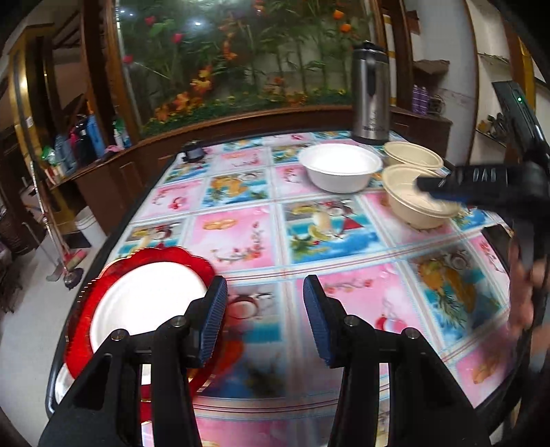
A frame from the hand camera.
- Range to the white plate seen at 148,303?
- 7.4 inches.
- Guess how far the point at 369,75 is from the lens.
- 14.8 inches.
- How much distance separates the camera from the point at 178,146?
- 50.1 inches.
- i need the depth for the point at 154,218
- 14.9 inches.
